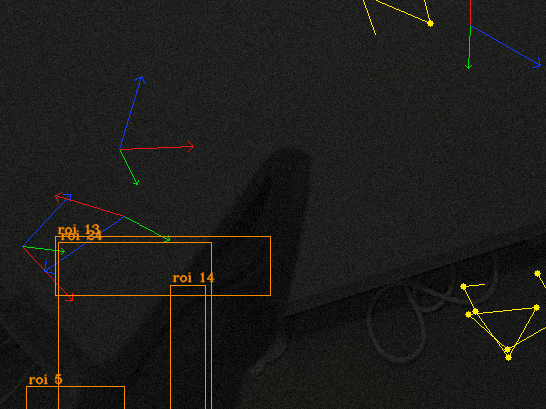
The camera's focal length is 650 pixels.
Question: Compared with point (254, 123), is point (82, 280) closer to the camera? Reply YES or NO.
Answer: NO

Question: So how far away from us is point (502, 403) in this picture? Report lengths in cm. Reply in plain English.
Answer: About 68.8cm.

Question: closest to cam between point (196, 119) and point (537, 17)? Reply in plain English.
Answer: Point (537, 17) is in front.

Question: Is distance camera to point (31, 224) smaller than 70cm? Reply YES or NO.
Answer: NO

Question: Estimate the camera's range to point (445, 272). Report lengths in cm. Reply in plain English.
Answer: Approximately 90.6cm.

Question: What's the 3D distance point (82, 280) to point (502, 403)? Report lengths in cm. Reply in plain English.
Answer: 57.8cm

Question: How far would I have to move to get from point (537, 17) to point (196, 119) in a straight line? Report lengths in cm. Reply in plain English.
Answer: It comes to 40.1cm.

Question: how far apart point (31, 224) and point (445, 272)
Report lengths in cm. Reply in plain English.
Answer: About 54.6cm, straight-line.

